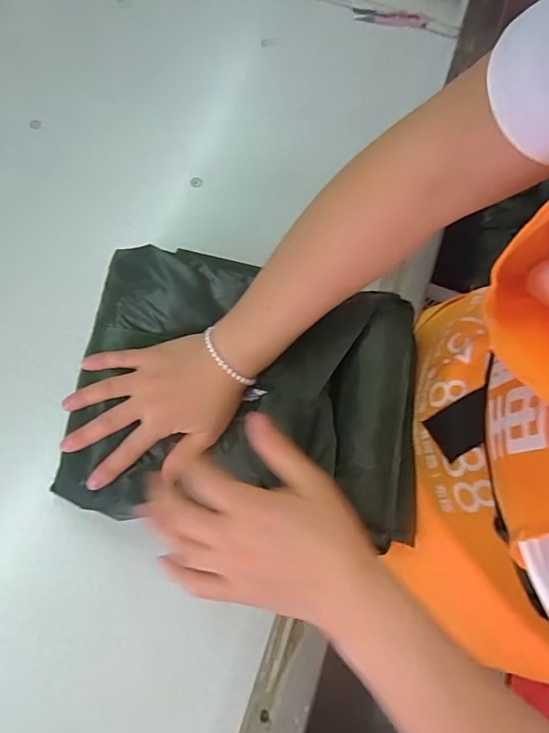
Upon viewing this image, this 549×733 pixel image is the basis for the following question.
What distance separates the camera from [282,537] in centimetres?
28.6

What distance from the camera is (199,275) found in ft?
1.282

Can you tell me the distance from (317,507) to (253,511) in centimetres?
3.8

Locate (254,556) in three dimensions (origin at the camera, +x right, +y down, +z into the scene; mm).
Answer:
(-14, 110, 286)

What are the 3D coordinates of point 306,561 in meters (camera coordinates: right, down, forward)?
(0.015, 0.110, 0.283)

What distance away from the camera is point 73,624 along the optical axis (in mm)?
540

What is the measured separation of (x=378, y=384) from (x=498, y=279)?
0.145 metres

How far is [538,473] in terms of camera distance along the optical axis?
0.831 feet

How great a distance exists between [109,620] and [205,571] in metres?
0.338

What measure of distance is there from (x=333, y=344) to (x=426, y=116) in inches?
6.75

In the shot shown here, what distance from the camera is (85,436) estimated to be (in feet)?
1.209

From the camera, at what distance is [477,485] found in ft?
1.130

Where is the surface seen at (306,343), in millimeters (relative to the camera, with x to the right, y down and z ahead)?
(24, -20, 378)

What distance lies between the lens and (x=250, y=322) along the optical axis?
0.355 metres

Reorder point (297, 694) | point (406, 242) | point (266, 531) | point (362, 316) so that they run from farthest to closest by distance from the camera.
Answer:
point (297, 694), point (362, 316), point (406, 242), point (266, 531)

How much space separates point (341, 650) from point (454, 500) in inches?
5.28

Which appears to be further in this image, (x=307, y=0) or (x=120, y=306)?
(x=307, y=0)

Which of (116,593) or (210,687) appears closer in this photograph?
(210,687)

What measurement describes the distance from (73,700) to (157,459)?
0.313 m

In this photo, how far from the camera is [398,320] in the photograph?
37.0 centimetres

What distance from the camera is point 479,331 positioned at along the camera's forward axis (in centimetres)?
38.1

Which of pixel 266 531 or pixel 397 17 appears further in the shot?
pixel 397 17

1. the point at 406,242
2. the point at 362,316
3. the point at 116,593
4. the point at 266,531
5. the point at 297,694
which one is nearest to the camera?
the point at 266,531
